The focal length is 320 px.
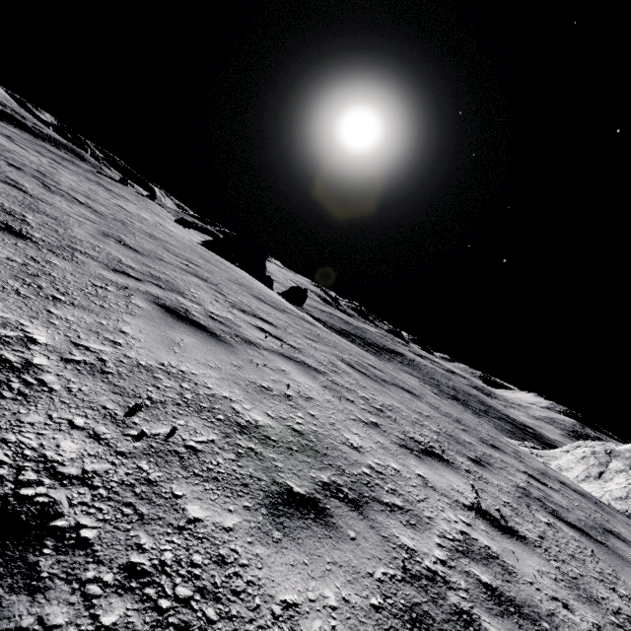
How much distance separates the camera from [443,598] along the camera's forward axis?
164cm

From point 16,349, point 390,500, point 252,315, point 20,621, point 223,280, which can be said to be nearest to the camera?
point 20,621

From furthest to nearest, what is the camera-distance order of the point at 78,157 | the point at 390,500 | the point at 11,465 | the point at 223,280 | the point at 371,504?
the point at 78,157 > the point at 223,280 > the point at 390,500 > the point at 371,504 > the point at 11,465

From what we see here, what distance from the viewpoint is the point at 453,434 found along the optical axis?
19.2 ft

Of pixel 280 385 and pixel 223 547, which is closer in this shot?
pixel 223 547

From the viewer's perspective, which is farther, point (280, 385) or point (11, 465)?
point (280, 385)

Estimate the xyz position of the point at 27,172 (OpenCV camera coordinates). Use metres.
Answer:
(-9.20, -4.58, 10.07)

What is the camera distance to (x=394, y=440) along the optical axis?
369 centimetres

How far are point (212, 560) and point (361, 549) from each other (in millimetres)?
845

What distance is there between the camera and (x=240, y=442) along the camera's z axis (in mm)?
2041

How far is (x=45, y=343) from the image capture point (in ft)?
6.53

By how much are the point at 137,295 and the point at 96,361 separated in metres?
2.00

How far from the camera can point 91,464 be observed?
4.39ft

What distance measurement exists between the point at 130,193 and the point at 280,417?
1858 inches

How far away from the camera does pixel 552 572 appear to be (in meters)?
2.58

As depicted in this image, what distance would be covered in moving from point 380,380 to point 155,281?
505cm

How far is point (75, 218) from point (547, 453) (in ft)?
84.9

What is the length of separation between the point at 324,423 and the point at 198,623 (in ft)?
6.88

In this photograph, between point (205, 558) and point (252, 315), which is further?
point (252, 315)

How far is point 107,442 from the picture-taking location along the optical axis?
150 cm

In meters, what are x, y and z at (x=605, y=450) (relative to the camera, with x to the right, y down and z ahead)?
(13.14, 6.09, 14.27)

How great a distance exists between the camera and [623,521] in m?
7.18

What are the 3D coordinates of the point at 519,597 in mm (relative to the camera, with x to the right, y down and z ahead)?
(1280, 1776, 1983)
